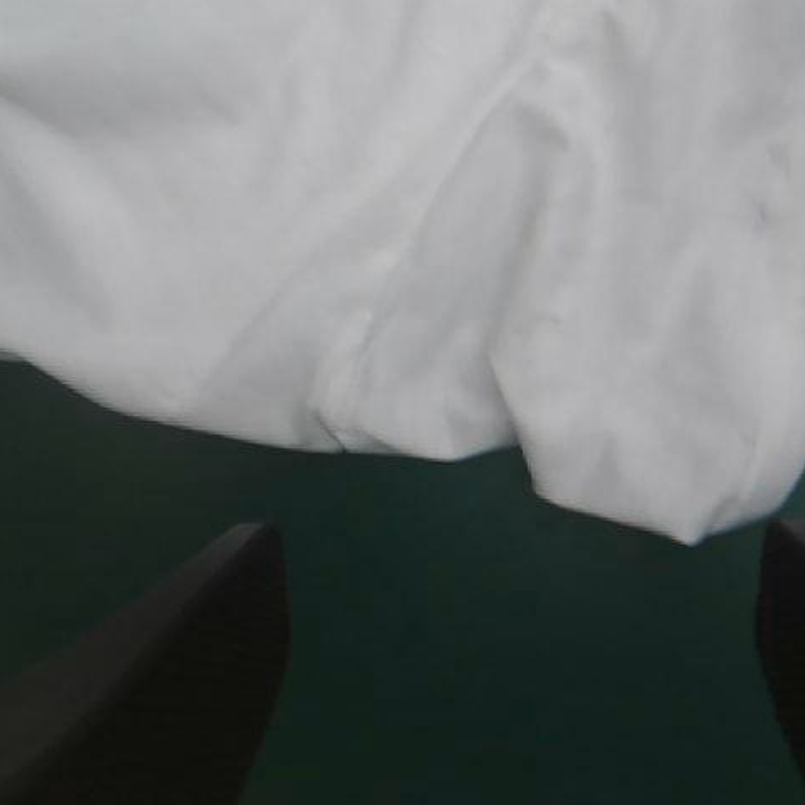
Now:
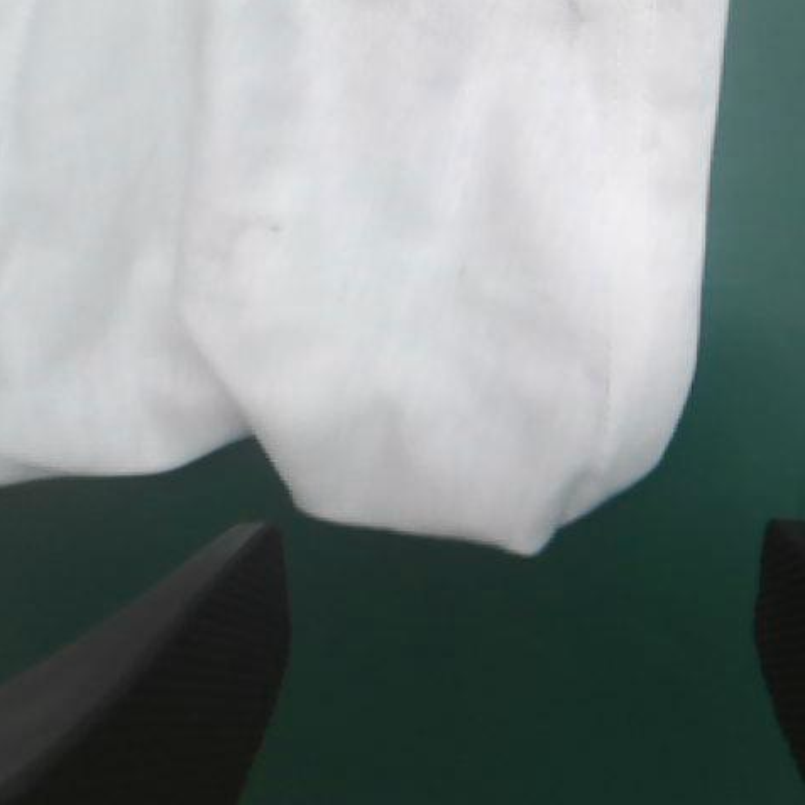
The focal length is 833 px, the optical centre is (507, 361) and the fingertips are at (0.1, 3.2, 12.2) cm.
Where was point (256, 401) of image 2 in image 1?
[526, 424]
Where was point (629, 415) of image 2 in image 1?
[766, 467]
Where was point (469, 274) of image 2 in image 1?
[669, 365]
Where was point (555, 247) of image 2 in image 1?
[730, 356]
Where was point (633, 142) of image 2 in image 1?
[791, 300]
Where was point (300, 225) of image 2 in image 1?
[571, 322]
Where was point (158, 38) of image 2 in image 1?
[507, 206]
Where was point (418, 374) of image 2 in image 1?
[629, 421]
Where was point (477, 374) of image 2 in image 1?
[667, 427]
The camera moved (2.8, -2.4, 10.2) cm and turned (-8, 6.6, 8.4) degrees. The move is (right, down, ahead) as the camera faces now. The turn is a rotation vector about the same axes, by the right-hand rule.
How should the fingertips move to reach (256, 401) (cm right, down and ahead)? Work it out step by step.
Match in image 1: (526, 424)
Lens distortion: small
Corrected for the turn = (526, 424) rotated by (8, -6.6, -8.4) degrees = (431, 311)
Shift in x = 431 - 256 = 175 px
Pixels from centre = 431 - 507 = -76 px
Depth = (focal length * move right - pixels from centre * move ahead) / shift = (833 * 2.8 - (-76) * 10.2) / 175 = (2332.4 - (-775.2)) / 175 = 3107.6 / 175 = 17.8 cm
Right of the camera = (x - centre x) * depth / focal length = (256 - 507) * 17.8 / 833 = -5.4 cm
Down from the camera = (y - centre y) * depth / focal length = (401 - 361) * 17.8 / 833 = 0.9 cm
From the fingertips = (right, down, depth) - fingertips = (-5.4, 0.9, 17.8) - (0.1, 3.2, 12.2) = (-5.5, -2.3, 5.6) cm
Between the fingers? no
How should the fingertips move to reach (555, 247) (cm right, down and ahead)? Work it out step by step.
Match in image 1: (730, 356)
Lens distortion: small
Corrected for the turn = (730, 356) rotated by (8, -6.6, -8.4) degrees = (621, 215)
Shift in x = 621 - 555 = 66 px
Pixels from centre = 621 - 507 = 114 px
Depth = (focal length * move right - pixels from centre * move ahead) / shift = (833 * 2.8 - 114 * 10.2) / 66 = (2332.4 - 1162.8) / 66 = 1169.6 / 66 = 17.7 cm
Right of the camera = (x - centre x) * depth / focal length = (555 - 507) * 17.7 / 833 = 1.0 cm
Down from the camera = (y - centre y) * depth / focal length = (247 - 361) * 17.7 / 833 = -2.4 cm
From the fingertips = (right, down, depth) - fingertips = (1.0, -2.4, 17.7) - (0.1, 3.2, 12.2) = (0.9, -5.6, 5.5) cm
Between the fingers? no
